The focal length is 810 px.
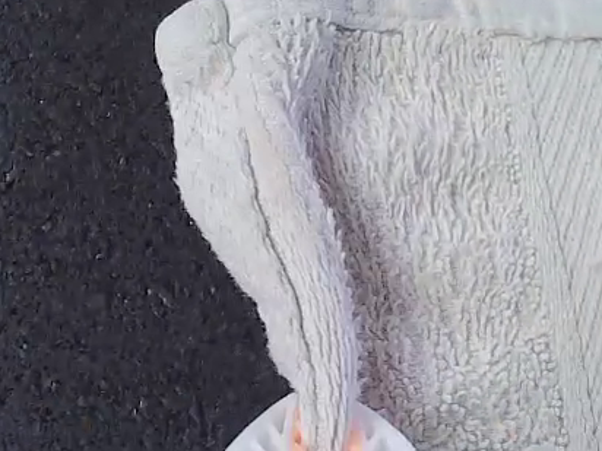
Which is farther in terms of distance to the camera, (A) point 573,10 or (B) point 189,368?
(A) point 573,10

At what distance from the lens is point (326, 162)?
123 mm

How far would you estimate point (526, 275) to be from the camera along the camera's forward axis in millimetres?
121

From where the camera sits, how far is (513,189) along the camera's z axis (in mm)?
125

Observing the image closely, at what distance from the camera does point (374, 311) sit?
0.118 m

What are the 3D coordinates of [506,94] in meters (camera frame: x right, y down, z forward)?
(0.034, -0.022, 0.129)

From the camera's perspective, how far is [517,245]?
0.122m

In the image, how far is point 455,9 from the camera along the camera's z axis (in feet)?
0.435

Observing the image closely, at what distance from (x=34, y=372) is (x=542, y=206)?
0.083m

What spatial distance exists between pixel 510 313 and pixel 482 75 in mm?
40

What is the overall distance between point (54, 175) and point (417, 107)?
5.8cm

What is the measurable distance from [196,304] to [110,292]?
0.51 inches

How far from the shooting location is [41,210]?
0.389 feet

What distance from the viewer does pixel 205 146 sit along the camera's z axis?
121 mm

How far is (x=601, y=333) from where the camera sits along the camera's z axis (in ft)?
0.392

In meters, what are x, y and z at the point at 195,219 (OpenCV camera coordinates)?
(-0.016, -0.001, 0.119)

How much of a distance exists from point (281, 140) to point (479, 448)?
0.179 feet

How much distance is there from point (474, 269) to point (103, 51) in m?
0.069

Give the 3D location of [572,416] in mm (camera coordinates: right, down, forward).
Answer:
(42, 29, 116)
